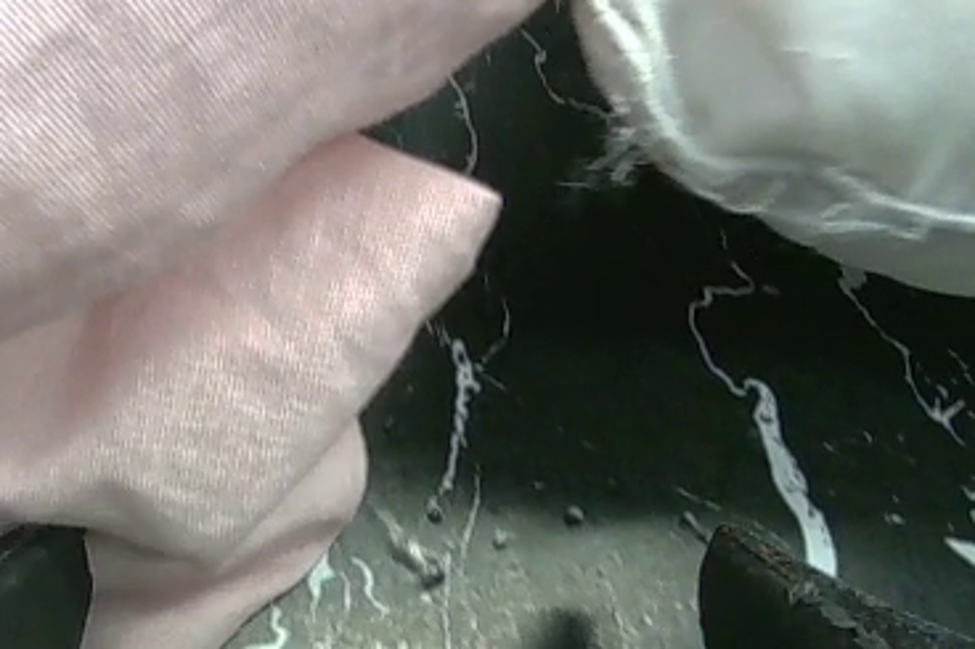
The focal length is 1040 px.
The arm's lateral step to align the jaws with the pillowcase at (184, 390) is 0.9 inches left.
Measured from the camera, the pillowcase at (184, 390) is 4.5 inches away.
